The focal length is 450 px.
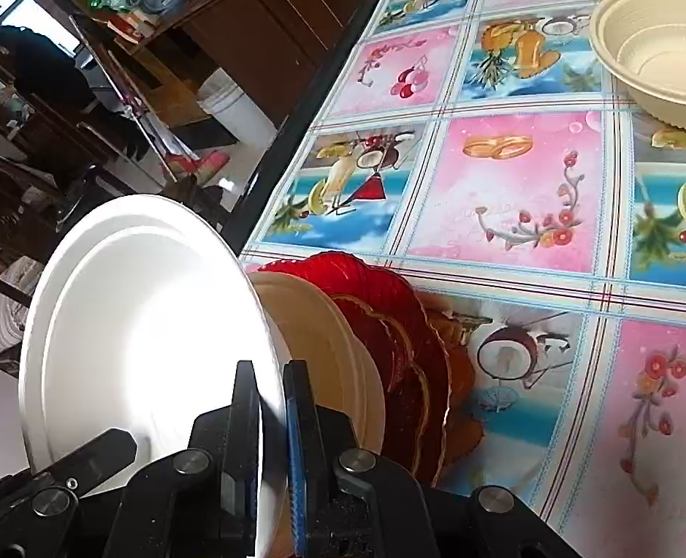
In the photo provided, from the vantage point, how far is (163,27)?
1.49 m

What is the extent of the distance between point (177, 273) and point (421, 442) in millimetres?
129

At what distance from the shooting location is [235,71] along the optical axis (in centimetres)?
162.2

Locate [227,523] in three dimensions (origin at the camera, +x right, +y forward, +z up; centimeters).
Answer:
(-1.8, 6.8, -4.3)

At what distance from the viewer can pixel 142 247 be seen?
0.16m

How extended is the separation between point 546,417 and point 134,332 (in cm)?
19.6

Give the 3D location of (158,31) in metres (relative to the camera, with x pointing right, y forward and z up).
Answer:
(-0.717, 1.521, 1.018)

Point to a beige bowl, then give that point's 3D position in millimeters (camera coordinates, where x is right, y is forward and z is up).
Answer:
[332,353], at (-4, 171, -28)

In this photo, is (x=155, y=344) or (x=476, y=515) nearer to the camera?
(x=476, y=515)

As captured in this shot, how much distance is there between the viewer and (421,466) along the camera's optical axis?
18.4 cm

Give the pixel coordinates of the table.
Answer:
[529,200]

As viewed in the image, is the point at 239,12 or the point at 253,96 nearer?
the point at 239,12

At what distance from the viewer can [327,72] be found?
481mm

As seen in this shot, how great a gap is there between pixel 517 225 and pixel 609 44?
5.82 inches

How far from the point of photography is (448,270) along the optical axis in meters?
0.27

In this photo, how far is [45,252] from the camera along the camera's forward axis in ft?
3.40

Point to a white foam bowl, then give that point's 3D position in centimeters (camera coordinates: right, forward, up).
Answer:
[142, 360], at (-8.8, 18.4, -3.7)

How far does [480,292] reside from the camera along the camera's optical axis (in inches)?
9.79

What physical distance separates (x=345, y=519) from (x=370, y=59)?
46.6 cm

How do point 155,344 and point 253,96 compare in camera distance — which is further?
point 253,96
